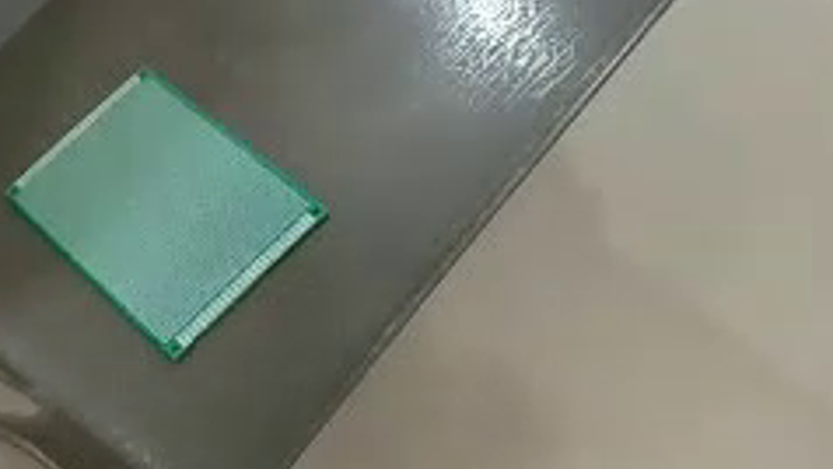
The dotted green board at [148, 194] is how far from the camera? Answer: 52.6 centimetres.
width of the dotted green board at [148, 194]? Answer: 8.7 centimetres.
